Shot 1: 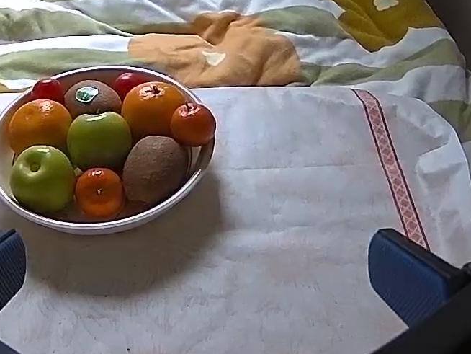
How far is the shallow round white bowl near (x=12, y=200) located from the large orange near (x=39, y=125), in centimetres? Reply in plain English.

7.6 cm or so.

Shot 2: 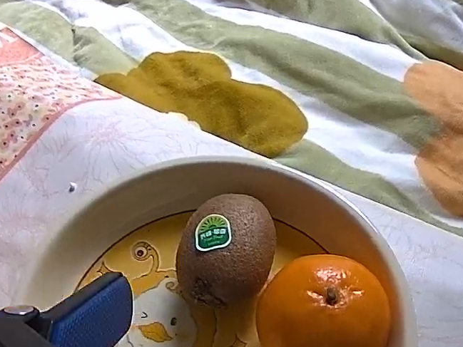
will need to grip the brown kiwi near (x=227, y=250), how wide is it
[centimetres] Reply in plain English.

About 4.7 cm, judging by the image.

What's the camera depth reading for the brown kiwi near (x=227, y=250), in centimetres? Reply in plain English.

Roughly 24.9 cm from the viewpoint.

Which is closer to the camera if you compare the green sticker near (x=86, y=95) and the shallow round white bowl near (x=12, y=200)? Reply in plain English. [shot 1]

That would be the shallow round white bowl.

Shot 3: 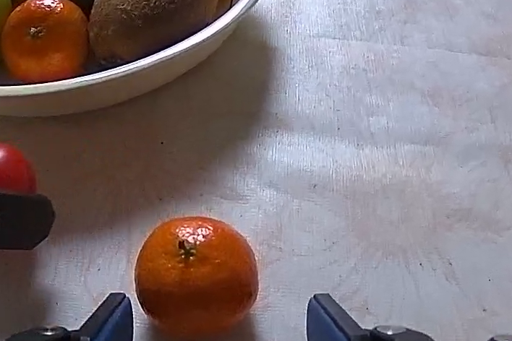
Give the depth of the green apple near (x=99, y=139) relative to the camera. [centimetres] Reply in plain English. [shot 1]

Approximately 43.8 cm.

